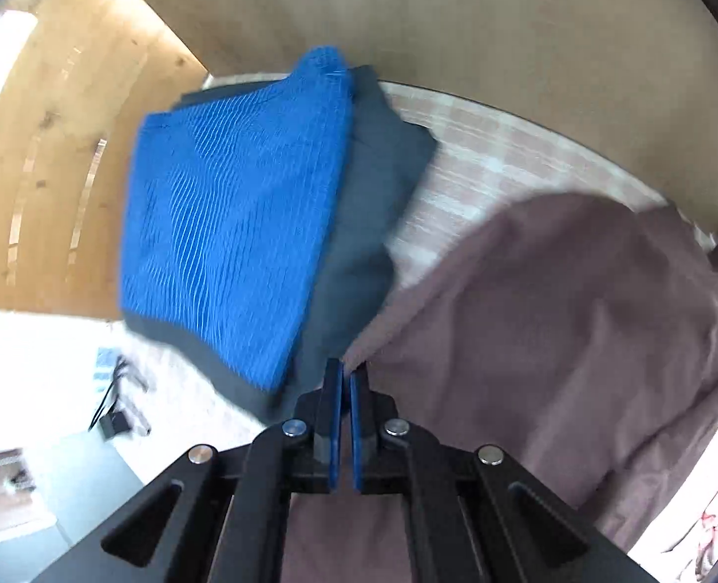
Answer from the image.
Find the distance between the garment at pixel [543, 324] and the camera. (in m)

Approx. 0.130 meters.

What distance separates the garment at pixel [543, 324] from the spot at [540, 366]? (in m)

Approx. 0.021 meters.

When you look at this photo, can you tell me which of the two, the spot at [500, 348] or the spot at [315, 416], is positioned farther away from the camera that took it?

The spot at [500, 348].

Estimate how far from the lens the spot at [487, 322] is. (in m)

Approx. 0.136 meters.

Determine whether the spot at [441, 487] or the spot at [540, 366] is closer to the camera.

The spot at [441, 487].

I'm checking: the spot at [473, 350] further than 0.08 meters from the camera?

Yes.

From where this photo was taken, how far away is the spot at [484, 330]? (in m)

Approx. 0.136 meters.

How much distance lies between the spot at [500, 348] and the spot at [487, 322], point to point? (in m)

Approx. 0.014 meters.

